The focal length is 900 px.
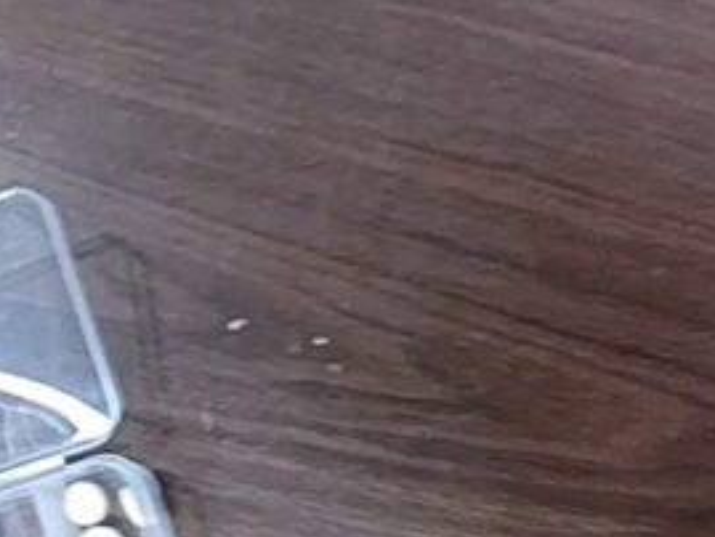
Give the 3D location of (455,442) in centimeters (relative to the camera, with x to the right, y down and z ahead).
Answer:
(2.4, 4.3, 21.8)

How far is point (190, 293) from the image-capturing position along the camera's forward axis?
9.10 inches

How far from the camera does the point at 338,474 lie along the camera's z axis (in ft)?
0.719

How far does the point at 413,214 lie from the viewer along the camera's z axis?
0.230m

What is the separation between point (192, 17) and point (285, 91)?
37mm

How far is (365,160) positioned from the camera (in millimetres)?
234

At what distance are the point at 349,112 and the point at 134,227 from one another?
6.5 centimetres

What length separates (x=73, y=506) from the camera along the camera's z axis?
21.8 centimetres

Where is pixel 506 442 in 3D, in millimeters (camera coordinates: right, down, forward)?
(36, 43, 217)

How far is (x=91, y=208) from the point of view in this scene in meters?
0.238

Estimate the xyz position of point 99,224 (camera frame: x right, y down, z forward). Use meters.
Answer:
(-0.070, -0.011, 0.237)

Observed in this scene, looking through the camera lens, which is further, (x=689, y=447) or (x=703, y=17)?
(x=703, y=17)

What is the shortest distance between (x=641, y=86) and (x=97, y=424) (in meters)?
0.169

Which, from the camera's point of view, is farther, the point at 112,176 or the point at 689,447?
the point at 112,176

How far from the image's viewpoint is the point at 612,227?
22.5cm

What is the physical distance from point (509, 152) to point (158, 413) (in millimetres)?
113

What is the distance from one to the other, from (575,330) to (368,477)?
0.063 meters

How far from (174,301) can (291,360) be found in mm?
34

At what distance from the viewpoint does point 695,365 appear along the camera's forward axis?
216 mm

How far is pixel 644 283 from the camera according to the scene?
22.1 cm

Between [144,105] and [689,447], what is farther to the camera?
[144,105]
